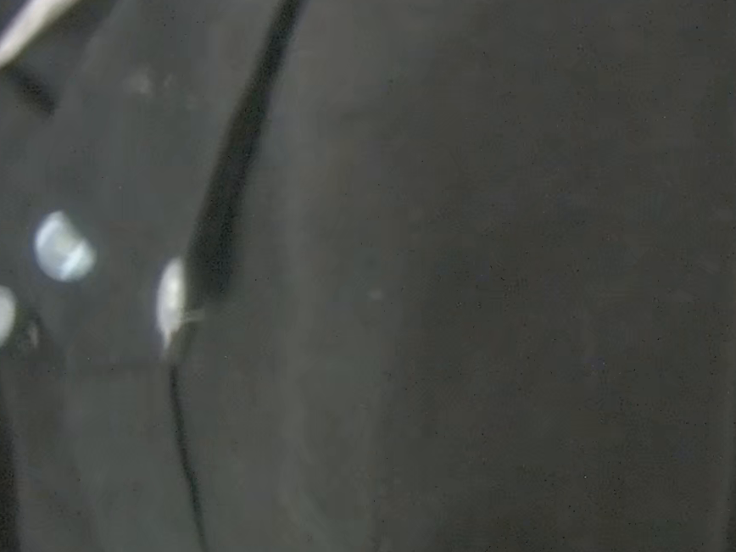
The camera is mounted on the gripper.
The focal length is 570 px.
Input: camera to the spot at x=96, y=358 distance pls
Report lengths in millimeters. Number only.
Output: 160
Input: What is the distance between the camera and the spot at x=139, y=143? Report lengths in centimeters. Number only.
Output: 14.0
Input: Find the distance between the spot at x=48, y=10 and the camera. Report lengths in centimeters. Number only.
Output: 16.5
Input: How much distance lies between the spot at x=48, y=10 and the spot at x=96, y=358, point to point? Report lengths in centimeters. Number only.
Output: 8.4
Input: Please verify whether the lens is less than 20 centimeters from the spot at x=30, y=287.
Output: yes
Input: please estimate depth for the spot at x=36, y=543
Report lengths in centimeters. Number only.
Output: 18.7
